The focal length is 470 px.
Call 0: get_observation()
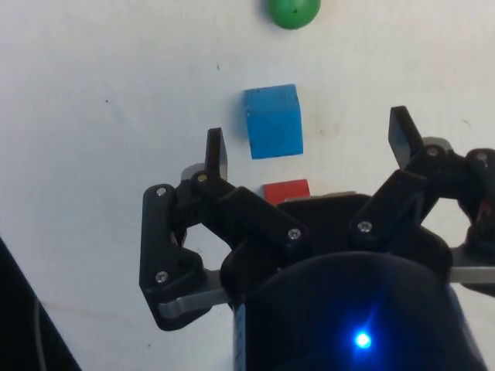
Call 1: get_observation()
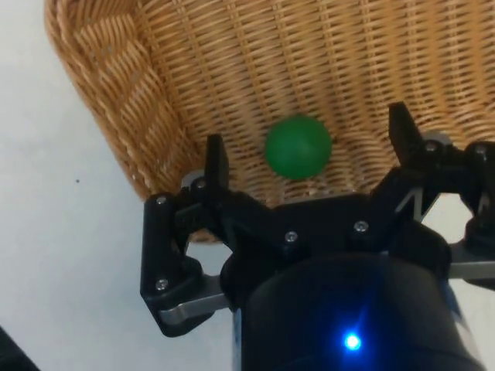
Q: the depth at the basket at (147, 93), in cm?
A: 30.2 centimeters
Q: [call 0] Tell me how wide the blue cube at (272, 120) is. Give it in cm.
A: 4.9 centimeters
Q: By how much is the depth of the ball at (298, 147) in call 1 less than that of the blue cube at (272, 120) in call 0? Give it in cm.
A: 11.1 centimeters
